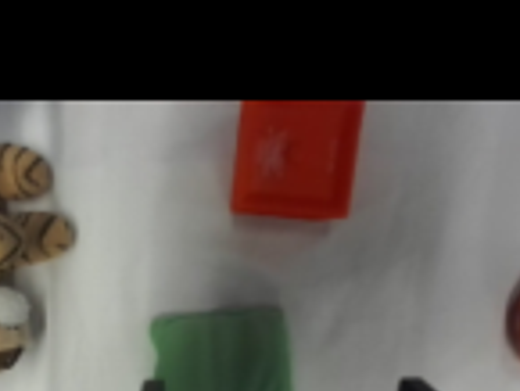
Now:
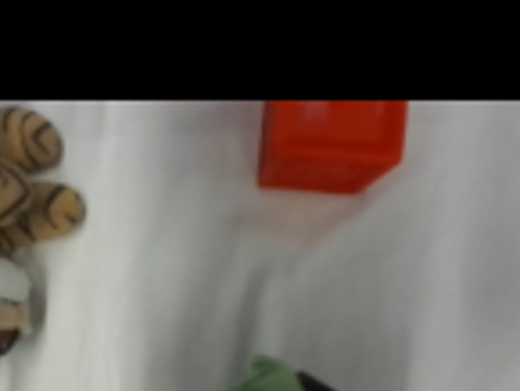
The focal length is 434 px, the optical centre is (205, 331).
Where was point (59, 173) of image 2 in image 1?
[50, 200]
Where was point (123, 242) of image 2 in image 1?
[111, 262]
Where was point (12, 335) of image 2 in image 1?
[16, 351]
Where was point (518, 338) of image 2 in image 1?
[463, 352]
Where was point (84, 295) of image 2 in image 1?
[78, 309]
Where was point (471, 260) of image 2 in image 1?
[426, 281]
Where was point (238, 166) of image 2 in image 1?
[213, 193]
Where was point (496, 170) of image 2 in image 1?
[457, 197]
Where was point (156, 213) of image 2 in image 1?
[139, 236]
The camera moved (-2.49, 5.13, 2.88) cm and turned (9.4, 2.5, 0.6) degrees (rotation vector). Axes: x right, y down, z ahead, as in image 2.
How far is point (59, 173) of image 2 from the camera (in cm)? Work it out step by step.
Match in image 1: (50, 200)
Lens distortion: small
With the camera's turn undone = (50, 200) rotated by (-9.4, -2.5, -0.6) degrees = (33, 275)
Shift in y = 275 − 173 = 102 px
Pixels from centre = 275 − 331 = -56 px
Depth = (focal length × move down − pixels from centre × move ahead) ÷ shift = (434 × 5.13 − (-56) × 2.88) ÷ 102 = (2226.42 − (-161.28)) ÷ 102 = 2387.7 ÷ 102 = 23.4 cm
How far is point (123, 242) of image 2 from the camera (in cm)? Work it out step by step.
Match in image 1: (111, 262)
Lens distortion: small
With the camera's turn undone = (111, 262) rotated by (-9.4, -2.5, -0.6) degrees = (92, 335)
Shift in y = 335 − 242 = 93 px
Pixels from centre = 335 − 331 = 4 px
Depth = (focal length × move down − pixels from centre × move ahead) ÷ shift = (434 × 5.13 − 4 × 2.88) ÷ 93 = (2226.42 − 11.52) ÷ 93 = 2214.9 ÷ 93 = 23.8 cm
